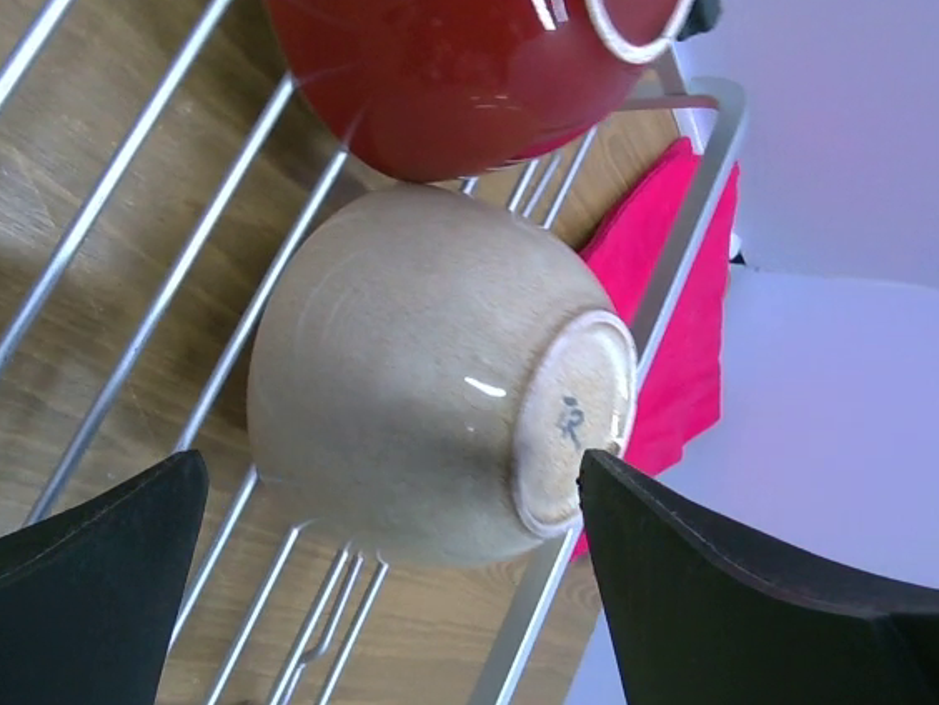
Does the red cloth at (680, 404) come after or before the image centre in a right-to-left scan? before
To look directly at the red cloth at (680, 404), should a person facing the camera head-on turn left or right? left
